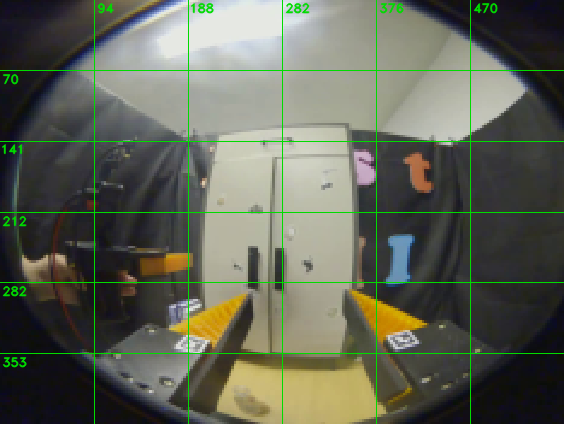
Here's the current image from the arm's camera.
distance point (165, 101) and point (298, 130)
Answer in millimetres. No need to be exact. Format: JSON {"answer_mm": 2351}
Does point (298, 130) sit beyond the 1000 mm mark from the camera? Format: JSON {"answer": false}
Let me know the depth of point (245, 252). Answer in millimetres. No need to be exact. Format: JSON {"answer_mm": 585}
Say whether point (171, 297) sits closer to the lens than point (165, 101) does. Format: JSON {"answer": true}
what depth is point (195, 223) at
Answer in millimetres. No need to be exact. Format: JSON {"answer_mm": 1002}
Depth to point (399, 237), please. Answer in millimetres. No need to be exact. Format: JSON {"answer_mm": 850}
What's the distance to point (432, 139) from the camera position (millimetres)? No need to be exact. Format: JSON {"answer_mm": 954}
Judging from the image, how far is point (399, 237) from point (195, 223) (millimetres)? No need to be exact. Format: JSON {"answer_mm": 1130}
